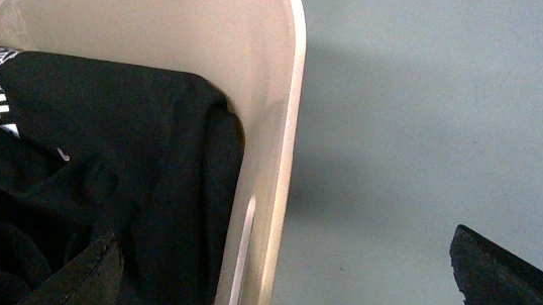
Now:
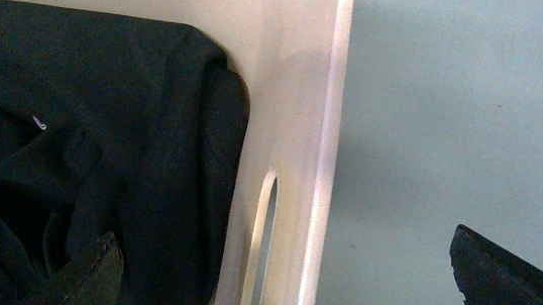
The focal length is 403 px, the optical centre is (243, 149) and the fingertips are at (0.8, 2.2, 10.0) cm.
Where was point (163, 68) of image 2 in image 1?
[172, 110]
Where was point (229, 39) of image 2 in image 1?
[229, 87]
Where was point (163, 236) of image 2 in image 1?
[169, 253]
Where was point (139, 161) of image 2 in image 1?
[150, 188]
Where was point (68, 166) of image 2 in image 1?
[88, 193]
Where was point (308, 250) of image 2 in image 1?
[268, 251]
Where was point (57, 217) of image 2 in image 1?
[77, 238]
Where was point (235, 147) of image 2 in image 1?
[232, 177]
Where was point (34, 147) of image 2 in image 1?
[59, 177]
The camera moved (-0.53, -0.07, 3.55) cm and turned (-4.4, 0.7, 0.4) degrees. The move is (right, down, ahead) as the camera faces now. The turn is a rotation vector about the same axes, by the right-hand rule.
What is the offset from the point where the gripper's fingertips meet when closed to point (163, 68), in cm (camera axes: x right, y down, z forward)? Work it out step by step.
Match in image 1: (172, 110)
Lens distortion: small
Corrected for the turn = (172, 110) rotated by (4.4, -0.7, -0.4) degrees = (166, 79)
Shift in y = 79 - 68 = 11 px
Pixels from centre = 79 - 149 = -70 px
Depth = (focal length × move down - pixels from centre × move ahead) / shift = (403 × (-0.07) - (-70) × 3.55) / 11 = (-28.21 - (-248.5)) / 11 = 220.29 / 11 = 20.0 cm
Right of the camera = (x - centre x) × depth / focal length = (163 - 243) × 20.0 / 403 = -4.0 cm
Down from the camera = (y - centre y) × depth / focal length = (68 - 149) × 20.0 / 403 = -4.0 cm
Offset = (right, down, depth) - fingertips = (-4.0, -4.0, 20.0) - (0.8, 2.2, 10.0) = (-4.8, -6.2, 10.0) cm
Would the fingertips close on that exact spot? no
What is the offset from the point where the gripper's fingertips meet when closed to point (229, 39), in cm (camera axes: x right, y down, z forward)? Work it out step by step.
Match in image 1: (229, 87)
Lens distortion: small
Corrected for the turn = (229, 87) rotated by (4.4, -0.7, -0.4) degrees = (223, 55)
Shift in y = 55 - 39 = 16 px
Pixels from centre = 55 - 149 = -94 px
Depth = (focal length × move down - pixels from centre × move ahead) / shift = (403 × (-0.07) - (-94) × 3.55) / 16 = (-28.21 - (-333.7)) / 16 = 305.49 / 16 = 19.1 cm
Right of the camera = (x - centre x) × depth / focal length = (229 - 243) × 19.1 / 403 = -0.7 cm
Down from the camera = (y - centre y) × depth / focal length = (39 - 149) × 19.1 / 403 = -5.2 cm
Offset = (right, down, depth) - fingertips = (-0.7, -5.2, 19.1) - (0.8, 2.2, 10.0) = (-1.5, -7.4, 9.1) cm
Would the fingertips close on that exact spot? no
